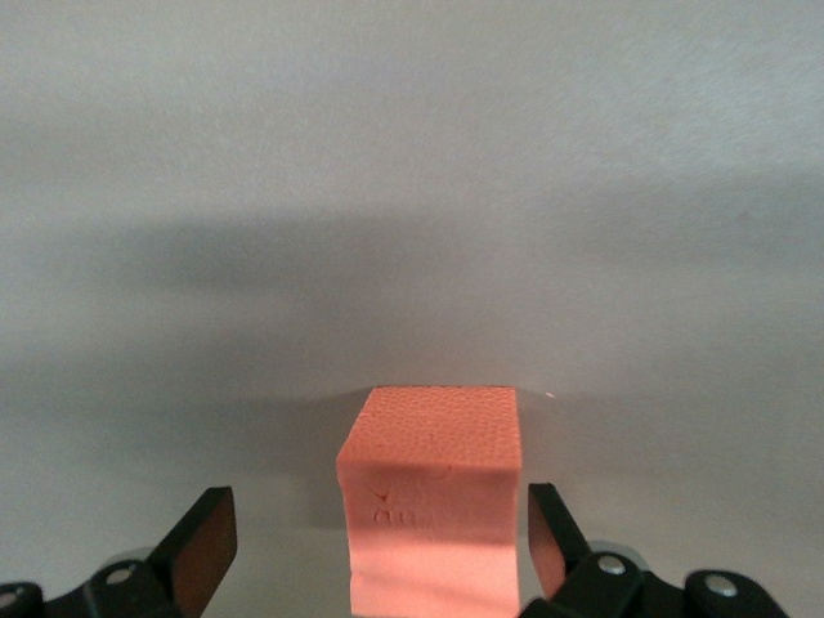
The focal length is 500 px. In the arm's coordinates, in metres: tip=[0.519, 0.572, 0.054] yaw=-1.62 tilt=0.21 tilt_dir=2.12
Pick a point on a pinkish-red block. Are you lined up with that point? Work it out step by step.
Pinkish-red block: pixel (430, 453)
Going straight down, the gripper lands at: (382, 492)
Offset right in the picture ≈ 0.016 m
Offset up in the picture ≈ 0.017 m
Picture right, in the arm's axes = (cos(yaw), sin(yaw)) = (cos(-1.62), sin(-1.62)) = (-0.049, -0.999)
Picture up, in the arm's axes = (-sin(yaw), cos(yaw)) = (0.999, -0.049)
Move = offset right × picture right + offset up × picture up = 0.016 × (-0.049, -0.999) + 0.017 × (0.999, -0.049) = (0.016, -0.017) m
New position = tip + move = (0.519, 0.572) + (0.016, -0.017) = (0.535, 0.555) m
Distance to move = √(0.016² + (-0.017)²) = 0.023 m
Lined up (within 0.02 m)? 0.023 ≥ 0.02, so no
